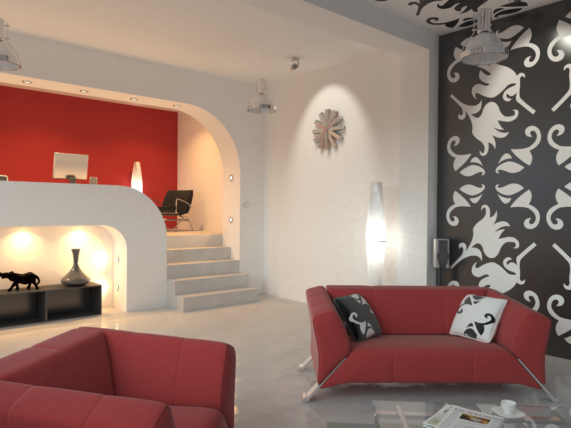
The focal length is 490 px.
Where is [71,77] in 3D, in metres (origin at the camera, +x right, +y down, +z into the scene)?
(-2.72, -1.74, 6.29)

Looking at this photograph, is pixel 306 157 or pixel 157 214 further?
pixel 306 157

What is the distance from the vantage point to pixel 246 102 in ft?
26.6

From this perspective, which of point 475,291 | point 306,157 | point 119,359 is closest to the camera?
point 119,359

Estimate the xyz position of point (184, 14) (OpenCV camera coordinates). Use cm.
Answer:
(-107, -213, 528)

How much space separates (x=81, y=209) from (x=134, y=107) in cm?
416

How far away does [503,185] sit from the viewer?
5271 mm

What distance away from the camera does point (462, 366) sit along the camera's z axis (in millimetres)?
3641

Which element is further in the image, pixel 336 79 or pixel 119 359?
pixel 336 79

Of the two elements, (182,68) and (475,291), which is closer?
(475,291)

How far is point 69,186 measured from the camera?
6298mm

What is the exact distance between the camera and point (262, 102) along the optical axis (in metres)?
6.25

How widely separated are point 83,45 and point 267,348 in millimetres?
4453

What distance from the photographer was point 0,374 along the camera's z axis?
2055mm

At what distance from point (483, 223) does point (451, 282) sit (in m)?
0.79

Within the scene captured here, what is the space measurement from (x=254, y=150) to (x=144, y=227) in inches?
90.3

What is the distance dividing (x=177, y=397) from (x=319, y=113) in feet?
17.8

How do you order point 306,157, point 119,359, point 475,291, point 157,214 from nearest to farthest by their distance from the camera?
1. point 119,359
2. point 475,291
3. point 157,214
4. point 306,157

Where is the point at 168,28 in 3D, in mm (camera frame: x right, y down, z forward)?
(-1347, -2134, 5675)

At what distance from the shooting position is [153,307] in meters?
7.07

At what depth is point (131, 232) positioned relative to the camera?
6.84 meters

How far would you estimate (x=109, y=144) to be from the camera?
9.65m

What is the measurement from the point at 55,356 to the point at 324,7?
3725mm
